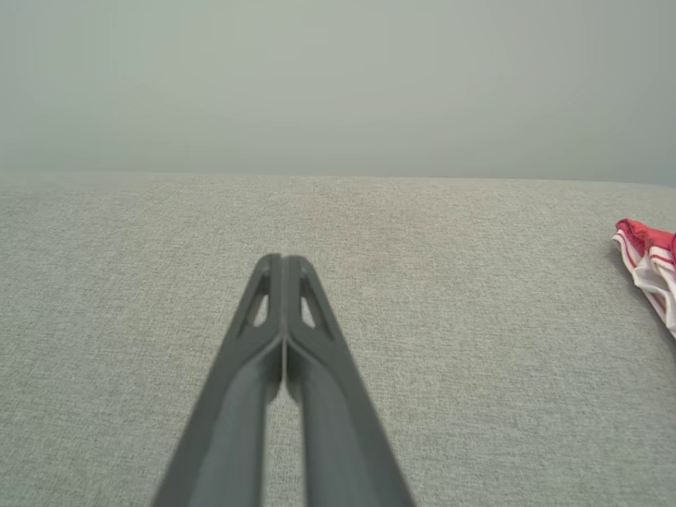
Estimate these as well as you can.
> how far away is the point at (309, 154) from the point at (637, 86)
[millimeters]
423
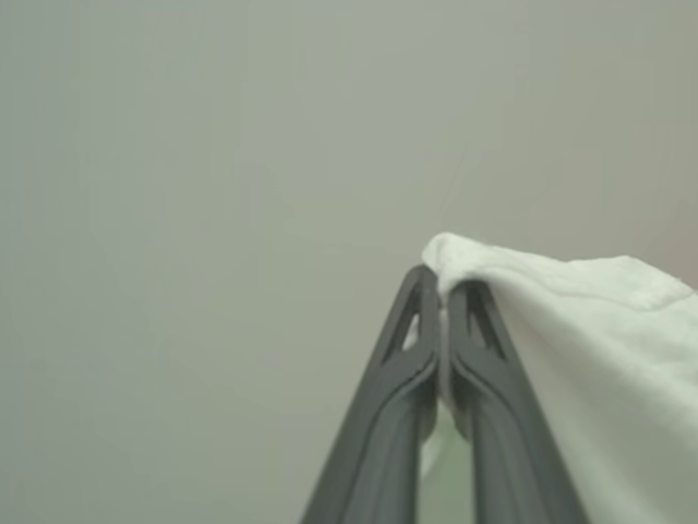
> how far away is the point at (10, 390) from the point at (556, 3)
[millimeters]
392
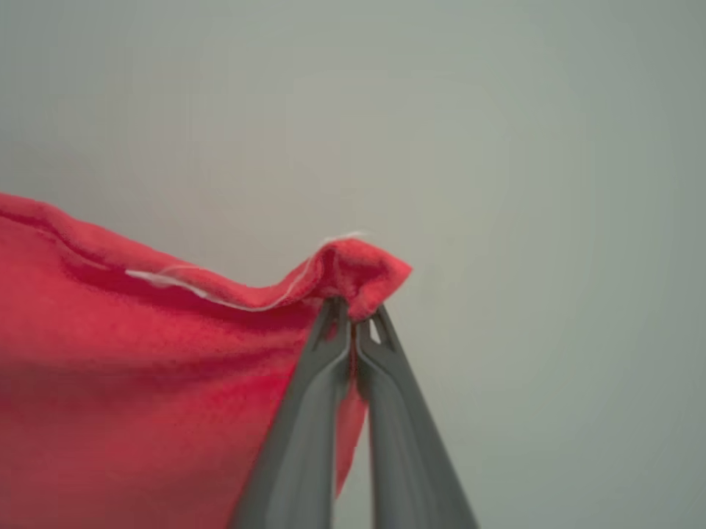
> how far away is the point at (676, 326) from the point at (458, 156)
[millimeters]
281
